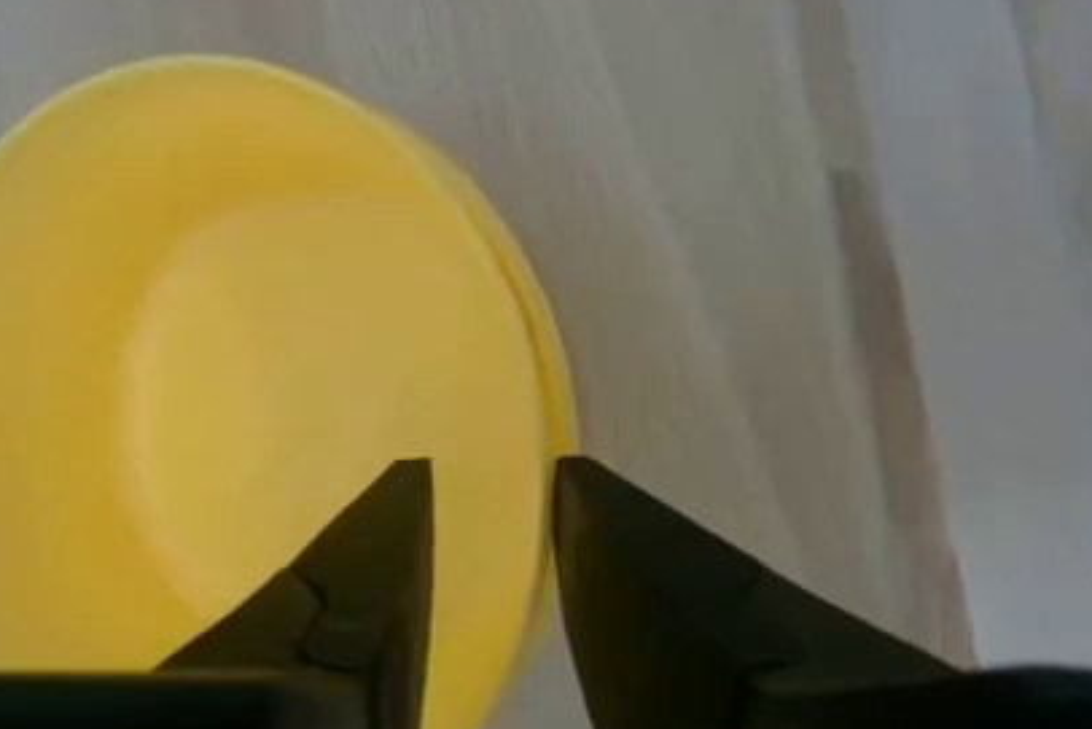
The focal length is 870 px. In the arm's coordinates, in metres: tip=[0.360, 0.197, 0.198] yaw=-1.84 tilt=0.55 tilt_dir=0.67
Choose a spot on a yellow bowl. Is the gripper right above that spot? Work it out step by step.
Yellow bowl: at (227, 318)
Spot straight below the gripper: (618, 443)
Offset right in the image ≈ -0.074 m
Offset up in the image ≈ 0.023 m
Image right, in the arm's axes = (cos(yaw), sin(yaw)) = (cos(-1.84), sin(-1.84)) = (-0.266, -0.964)
Image up, in the arm's axes = (-sin(yaw), cos(yaw)) = (0.964, -0.266)
Move = offset right × image right + offset up × image up = -0.074 × (-0.266, -0.964) + 0.023 × (0.964, -0.266) = (0.042, 0.065) m
Target = tip + move = (0.360, 0.197) + (0.042, 0.065) = (0.402, 0.262) m
Distance to move = √(0.042² + 0.065²) = 0.077 m
Lined up (within 0.02 m)? 0.077 ≥ 0.02, so no
